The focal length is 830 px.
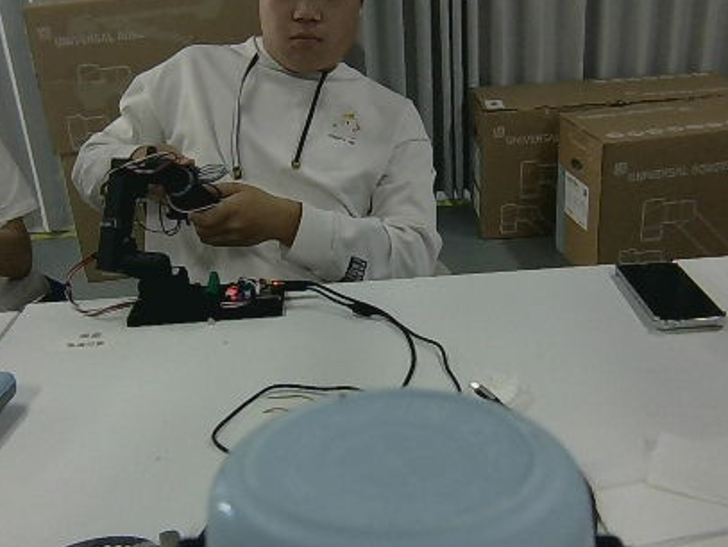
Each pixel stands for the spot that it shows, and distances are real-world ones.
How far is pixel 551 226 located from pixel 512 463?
2.937 metres

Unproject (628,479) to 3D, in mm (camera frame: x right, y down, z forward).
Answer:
(226, 177, 718)

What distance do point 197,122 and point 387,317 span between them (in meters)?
0.544

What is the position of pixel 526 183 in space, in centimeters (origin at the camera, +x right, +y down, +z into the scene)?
(56.4, -31.4, 291.4)

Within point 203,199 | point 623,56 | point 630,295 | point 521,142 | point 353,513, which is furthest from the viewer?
point 623,56

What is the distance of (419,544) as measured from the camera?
10.4 cm

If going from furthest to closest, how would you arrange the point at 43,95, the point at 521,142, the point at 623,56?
the point at 623,56
the point at 521,142
the point at 43,95

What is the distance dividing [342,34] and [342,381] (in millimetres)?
666

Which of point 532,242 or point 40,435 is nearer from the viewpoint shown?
point 40,435

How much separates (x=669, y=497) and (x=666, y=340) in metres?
0.266

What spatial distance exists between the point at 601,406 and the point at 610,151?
1763mm

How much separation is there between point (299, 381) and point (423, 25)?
241.3cm

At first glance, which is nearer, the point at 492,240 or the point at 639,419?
the point at 639,419

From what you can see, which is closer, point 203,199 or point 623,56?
point 203,199

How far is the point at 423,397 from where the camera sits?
0.465 feet

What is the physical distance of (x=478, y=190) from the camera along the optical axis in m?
2.968

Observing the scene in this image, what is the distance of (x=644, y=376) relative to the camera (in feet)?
2.819

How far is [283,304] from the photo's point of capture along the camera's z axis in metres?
1.062

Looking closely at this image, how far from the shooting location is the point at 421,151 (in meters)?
1.396

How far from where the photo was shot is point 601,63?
3188 mm

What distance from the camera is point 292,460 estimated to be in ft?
0.405

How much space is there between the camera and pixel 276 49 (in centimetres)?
134.2

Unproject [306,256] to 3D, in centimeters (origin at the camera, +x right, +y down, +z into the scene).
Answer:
(-8.5, -2.5, 122.5)
